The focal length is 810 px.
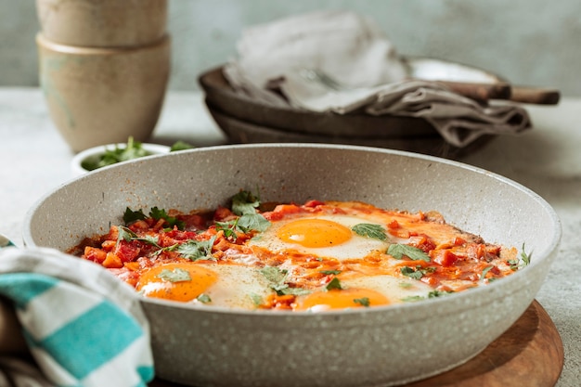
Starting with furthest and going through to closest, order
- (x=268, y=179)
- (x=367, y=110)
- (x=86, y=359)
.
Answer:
(x=367, y=110), (x=268, y=179), (x=86, y=359)

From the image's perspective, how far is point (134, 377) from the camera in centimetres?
141

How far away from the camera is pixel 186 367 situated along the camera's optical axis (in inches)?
60.4

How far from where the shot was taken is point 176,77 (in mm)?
5309

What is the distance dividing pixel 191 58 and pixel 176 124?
990 millimetres

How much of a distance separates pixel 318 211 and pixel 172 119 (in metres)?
2.21

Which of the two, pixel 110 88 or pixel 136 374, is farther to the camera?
pixel 110 88

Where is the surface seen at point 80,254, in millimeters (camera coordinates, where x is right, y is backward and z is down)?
(-550, -2121, 160)

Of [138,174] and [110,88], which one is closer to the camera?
[138,174]

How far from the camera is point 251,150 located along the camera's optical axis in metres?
2.50

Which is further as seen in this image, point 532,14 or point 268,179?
point 532,14

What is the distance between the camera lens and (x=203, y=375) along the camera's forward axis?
154 centimetres

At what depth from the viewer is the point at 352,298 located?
5.86 feet

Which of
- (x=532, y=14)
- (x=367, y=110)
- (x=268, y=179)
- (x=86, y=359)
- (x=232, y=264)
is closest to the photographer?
(x=86, y=359)

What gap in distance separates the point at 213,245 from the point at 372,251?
0.43 m

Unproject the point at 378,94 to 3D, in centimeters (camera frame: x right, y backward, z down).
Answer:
(36, -330, -40)

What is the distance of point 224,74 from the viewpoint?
13.0 feet

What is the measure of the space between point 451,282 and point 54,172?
2229mm

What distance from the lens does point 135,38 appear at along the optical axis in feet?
11.7

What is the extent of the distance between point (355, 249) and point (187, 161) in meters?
0.60

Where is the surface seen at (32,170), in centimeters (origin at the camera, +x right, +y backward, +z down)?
(-116, -366, -10)

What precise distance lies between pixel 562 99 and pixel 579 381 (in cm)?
340

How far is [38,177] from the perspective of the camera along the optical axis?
11.7ft
